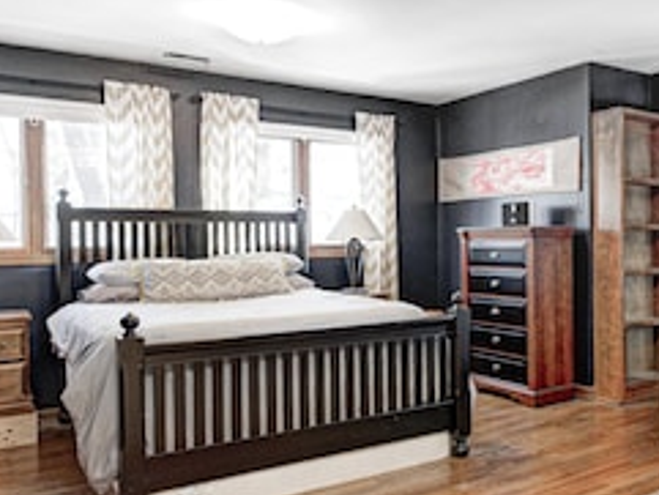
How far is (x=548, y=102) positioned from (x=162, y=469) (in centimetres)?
360

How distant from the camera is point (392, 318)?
3.57 meters

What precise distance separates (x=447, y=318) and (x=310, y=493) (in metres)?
1.07

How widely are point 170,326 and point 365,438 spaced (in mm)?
1025

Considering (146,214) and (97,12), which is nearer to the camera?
(97,12)

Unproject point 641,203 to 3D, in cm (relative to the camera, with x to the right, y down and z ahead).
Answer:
(221, -31, 469)

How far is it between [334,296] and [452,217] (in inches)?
85.2

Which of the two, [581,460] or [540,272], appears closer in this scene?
[581,460]

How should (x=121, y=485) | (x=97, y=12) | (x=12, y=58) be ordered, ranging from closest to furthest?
(x=121, y=485) → (x=97, y=12) → (x=12, y=58)

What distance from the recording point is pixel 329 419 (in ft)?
11.3

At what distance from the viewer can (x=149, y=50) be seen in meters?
4.96

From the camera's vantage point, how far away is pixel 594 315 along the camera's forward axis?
4.62 metres

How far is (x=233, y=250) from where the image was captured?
17.7 feet

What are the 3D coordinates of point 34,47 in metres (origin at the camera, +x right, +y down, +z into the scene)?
(-1.75, -1.25, 5.07)

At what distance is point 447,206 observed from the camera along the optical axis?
248 inches

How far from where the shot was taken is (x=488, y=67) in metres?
4.95

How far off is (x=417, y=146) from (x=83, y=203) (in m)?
2.65

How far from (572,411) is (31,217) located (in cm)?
365

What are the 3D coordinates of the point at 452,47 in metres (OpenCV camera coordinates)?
(0.81, -1.27, 4.49)

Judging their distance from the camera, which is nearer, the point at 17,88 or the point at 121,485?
the point at 121,485

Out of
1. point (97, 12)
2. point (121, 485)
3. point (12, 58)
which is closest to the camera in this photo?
point (121, 485)

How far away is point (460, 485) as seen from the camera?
322 centimetres

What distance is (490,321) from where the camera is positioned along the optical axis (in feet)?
16.8
